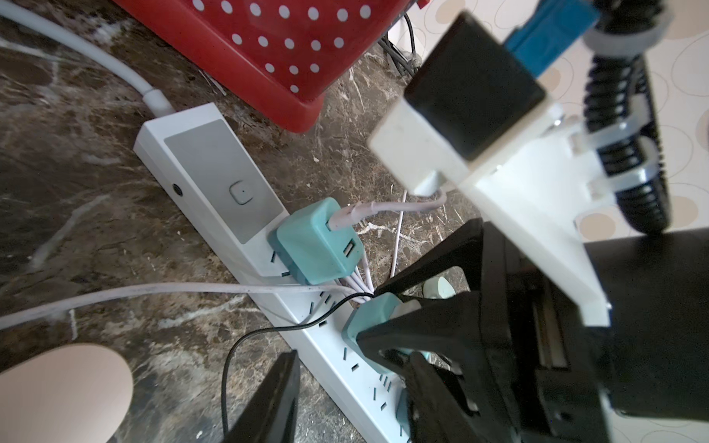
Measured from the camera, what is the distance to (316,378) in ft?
0.642

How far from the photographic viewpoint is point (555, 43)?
68mm

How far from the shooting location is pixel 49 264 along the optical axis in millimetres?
113

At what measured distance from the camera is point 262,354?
173mm

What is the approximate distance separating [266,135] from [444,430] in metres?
0.218

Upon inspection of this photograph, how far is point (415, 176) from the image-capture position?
0.289ft

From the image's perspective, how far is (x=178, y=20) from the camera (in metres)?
0.152

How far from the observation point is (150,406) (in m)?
0.126

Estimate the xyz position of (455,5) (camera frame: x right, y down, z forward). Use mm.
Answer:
(201, -404, 516)

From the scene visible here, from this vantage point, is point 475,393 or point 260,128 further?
point 260,128

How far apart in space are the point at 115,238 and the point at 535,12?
191mm

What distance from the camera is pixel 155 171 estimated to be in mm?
145

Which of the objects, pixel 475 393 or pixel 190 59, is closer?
pixel 475 393

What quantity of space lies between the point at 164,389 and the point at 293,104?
18.7 cm

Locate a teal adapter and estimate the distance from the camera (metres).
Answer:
[370,314], 0.157 metres

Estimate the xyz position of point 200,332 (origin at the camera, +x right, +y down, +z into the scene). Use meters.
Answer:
(-0.089, 0.060, 0.149)

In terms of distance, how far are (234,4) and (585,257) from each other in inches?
8.05

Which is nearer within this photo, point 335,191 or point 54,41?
point 54,41
